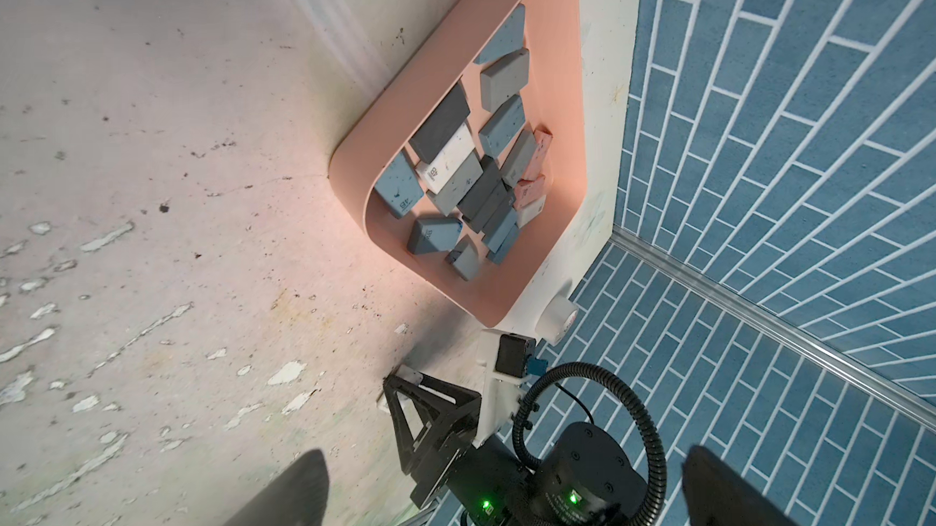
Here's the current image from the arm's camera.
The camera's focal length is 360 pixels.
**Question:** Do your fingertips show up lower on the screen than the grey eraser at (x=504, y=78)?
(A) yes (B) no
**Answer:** (A) yes

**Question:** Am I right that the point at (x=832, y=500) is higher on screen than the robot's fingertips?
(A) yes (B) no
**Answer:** (B) no

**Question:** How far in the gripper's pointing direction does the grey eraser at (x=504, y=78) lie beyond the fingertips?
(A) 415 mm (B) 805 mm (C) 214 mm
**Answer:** (C) 214 mm

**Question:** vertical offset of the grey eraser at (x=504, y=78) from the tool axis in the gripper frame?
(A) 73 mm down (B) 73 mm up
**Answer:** (B) 73 mm up

